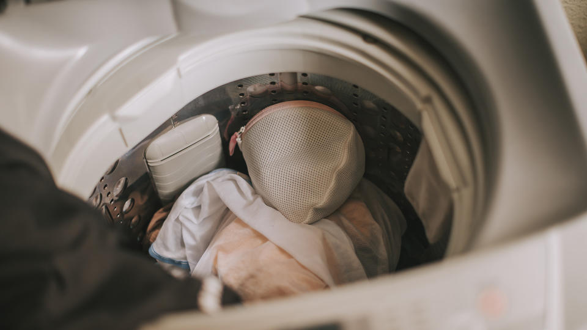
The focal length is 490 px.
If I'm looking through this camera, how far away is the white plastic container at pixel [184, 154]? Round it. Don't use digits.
fifty-nine centimetres
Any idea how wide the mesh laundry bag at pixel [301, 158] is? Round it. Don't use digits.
fifteen centimetres
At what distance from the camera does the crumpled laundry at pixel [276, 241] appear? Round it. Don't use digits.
fifty-eight centimetres
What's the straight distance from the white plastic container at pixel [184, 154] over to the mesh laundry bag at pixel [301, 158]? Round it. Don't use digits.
fourteen centimetres
